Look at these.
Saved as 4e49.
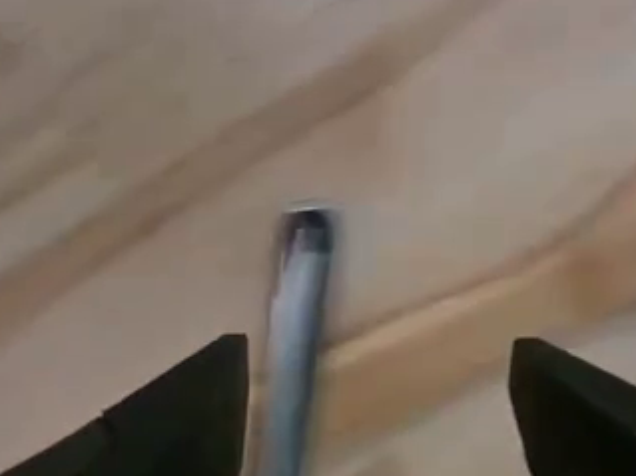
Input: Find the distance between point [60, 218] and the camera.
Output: I'd say 5.7 inches.
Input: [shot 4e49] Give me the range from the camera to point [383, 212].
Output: It's 6.6 inches away.
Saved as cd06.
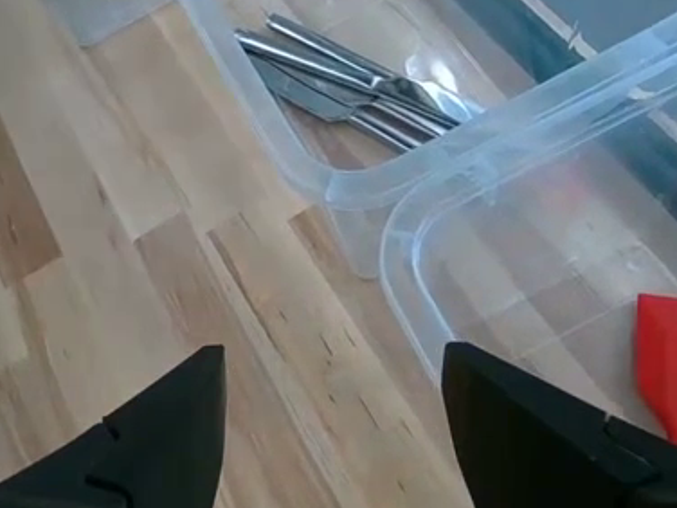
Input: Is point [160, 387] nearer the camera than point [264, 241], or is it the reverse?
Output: The nearer one is point [160, 387].
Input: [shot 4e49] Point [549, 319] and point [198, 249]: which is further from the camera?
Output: Looks like point [549, 319].
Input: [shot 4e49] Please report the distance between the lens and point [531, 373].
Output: 3.6 inches or so.
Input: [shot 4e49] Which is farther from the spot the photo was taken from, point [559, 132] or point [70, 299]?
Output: Point [559, 132] sits farther back.
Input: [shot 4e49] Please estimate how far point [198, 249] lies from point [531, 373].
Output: They're about 3.5 inches apart.
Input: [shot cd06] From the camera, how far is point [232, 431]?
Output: Roughly 12.5 inches.
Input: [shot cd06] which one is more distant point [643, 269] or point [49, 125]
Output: Point [49, 125], by depth.
